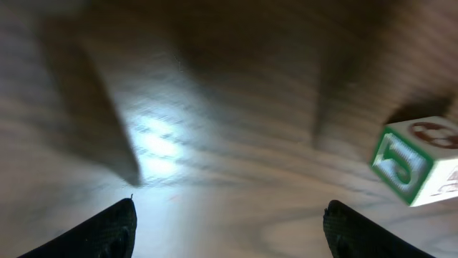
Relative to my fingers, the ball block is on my right.
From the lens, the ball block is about 102 mm away.
